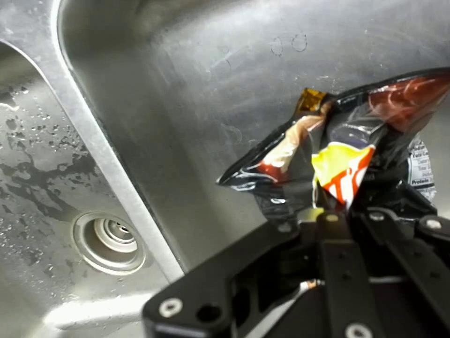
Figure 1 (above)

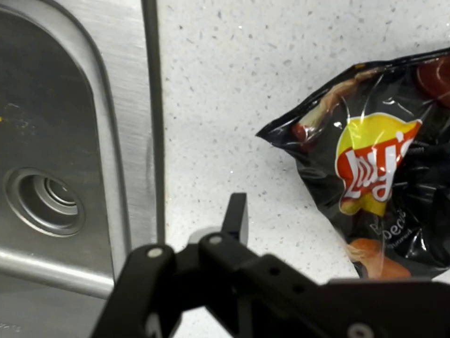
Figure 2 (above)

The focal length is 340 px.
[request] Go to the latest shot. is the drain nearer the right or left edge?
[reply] left
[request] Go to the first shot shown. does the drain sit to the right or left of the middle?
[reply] left
